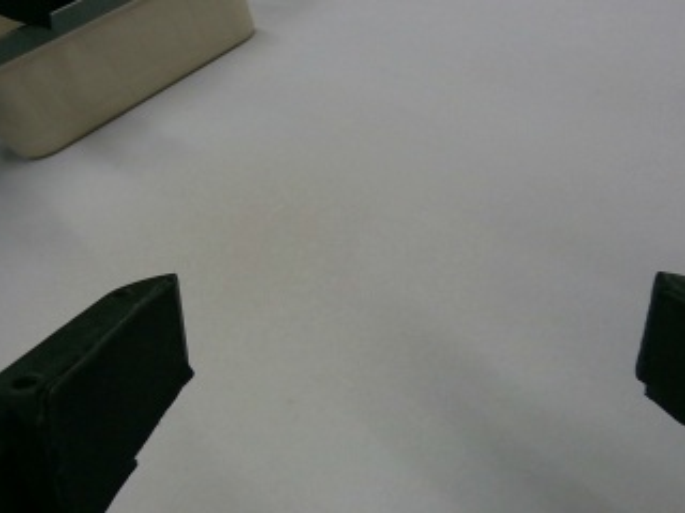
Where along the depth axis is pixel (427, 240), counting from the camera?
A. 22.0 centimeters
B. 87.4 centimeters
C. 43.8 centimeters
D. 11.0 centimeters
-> A
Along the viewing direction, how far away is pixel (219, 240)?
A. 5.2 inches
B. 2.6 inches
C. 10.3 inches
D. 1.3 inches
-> C
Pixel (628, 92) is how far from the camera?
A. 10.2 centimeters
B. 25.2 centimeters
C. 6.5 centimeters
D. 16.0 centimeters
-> B
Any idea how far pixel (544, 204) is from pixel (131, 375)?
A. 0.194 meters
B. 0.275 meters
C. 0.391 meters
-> A
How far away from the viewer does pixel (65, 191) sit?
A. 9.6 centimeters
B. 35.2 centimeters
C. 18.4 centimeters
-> B
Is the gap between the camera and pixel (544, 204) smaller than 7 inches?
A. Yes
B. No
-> B
